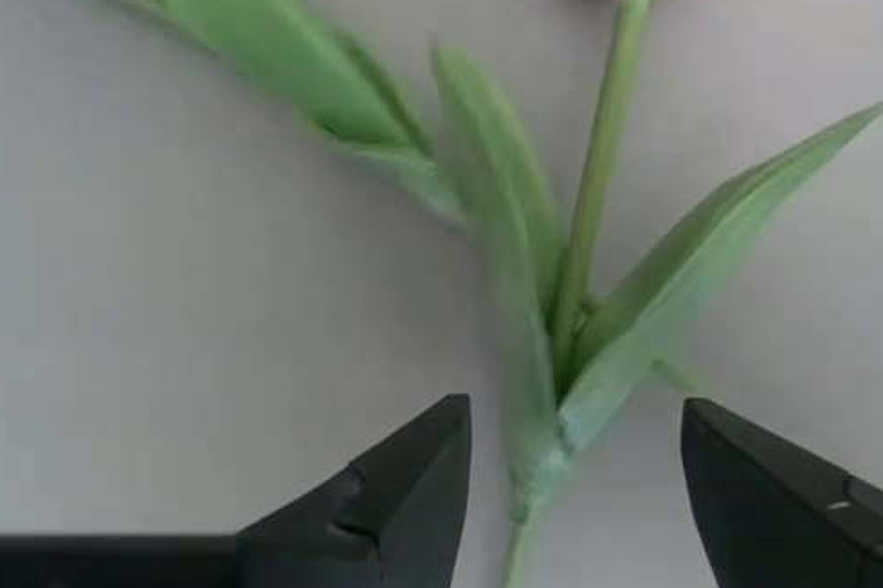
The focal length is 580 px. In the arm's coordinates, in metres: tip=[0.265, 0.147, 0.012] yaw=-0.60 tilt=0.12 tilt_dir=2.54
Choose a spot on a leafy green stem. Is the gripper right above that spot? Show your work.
Leafy green stem: at (568, 332)
Going straight down, the gripper lands at: (583, 414)
Error right in the picture: about -0.004 m
Error up in the picture: about 0.014 m
Picture right, in the arm's axes = (cos(yaw), sin(yaw)) = (cos(-0.60), sin(-0.60)) = (0.825, -0.565)
Picture up, in the arm's axes = (-sin(yaw), cos(yaw)) = (0.565, 0.825)
Move = error right * picture right + error up * picture up = -0.004 * (0.825, -0.565) + 0.014 * (0.565, 0.825) = (0.005, 0.014) m
Target = tip + move = (0.265, 0.147) + (0.005, 0.014) = (0.270, 0.161) m
Length of the move = sqrt(0.005^2 + 0.014^2) = 0.015 m
Lined up (within 0.02 m)? 0.015 < 0.02, so yes
